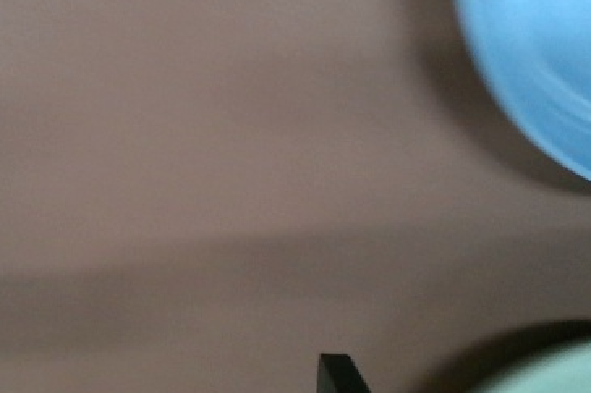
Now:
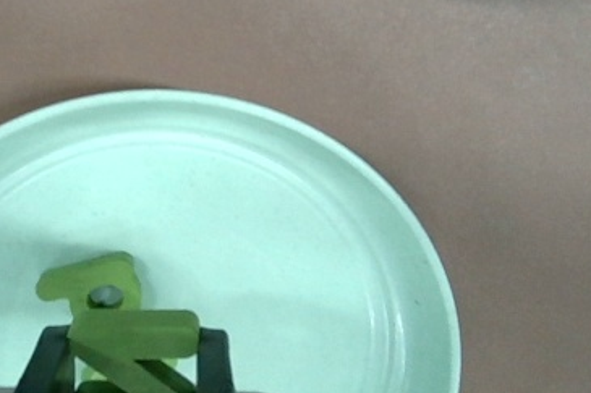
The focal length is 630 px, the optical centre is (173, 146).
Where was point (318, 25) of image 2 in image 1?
[588, 224]
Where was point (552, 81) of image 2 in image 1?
out of view
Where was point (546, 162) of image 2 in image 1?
out of view
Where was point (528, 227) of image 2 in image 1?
out of view
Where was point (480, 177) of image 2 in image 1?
out of view
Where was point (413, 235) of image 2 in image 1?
out of view
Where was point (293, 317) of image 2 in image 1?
out of view
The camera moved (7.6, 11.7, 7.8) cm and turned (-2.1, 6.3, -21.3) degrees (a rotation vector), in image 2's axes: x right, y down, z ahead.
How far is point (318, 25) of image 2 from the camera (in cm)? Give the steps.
Match in image 1: (588, 224)
Lens distortion: small
Without the rotation = (588, 224) rotated by (2.1, -6.3, 21.3) degrees = (446, 321)
Parallax in y = 321 − 25 = 296 px
Pixels from centre = 321 − 146 = 175 px
Depth = (focal length × move down − pixels from centre × move ahead) / parallax = (630 × 11.7 − 175 × 7.8) / 296 = (7371 − 1365) / 296 = 6006 / 296 = 20.3 cm
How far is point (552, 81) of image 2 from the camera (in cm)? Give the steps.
Match in image 1: out of view, so can't triangulate
Estimated depth ≈ 20.8 cm
